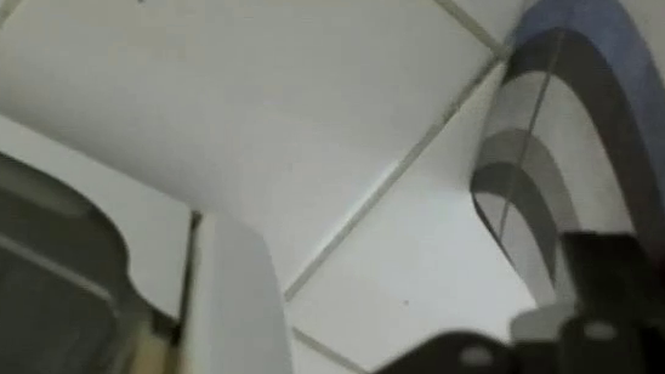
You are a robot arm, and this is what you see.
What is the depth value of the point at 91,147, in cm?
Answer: 26.2
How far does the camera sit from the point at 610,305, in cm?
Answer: 13.3
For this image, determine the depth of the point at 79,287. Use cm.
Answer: 19.8
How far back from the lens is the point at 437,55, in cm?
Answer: 25.8
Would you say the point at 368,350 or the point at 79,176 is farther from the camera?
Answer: point at 368,350
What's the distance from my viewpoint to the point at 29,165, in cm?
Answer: 22.1
